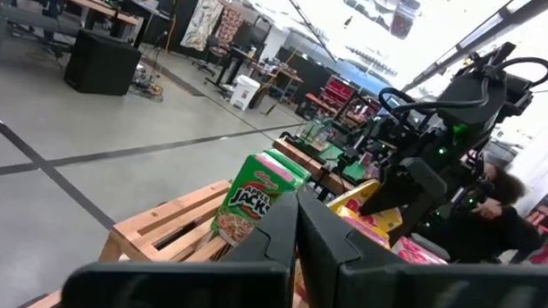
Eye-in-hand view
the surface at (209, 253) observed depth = 36 cm
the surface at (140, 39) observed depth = 357 cm
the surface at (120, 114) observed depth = 291 cm
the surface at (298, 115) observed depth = 585 cm
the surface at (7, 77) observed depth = 244 cm
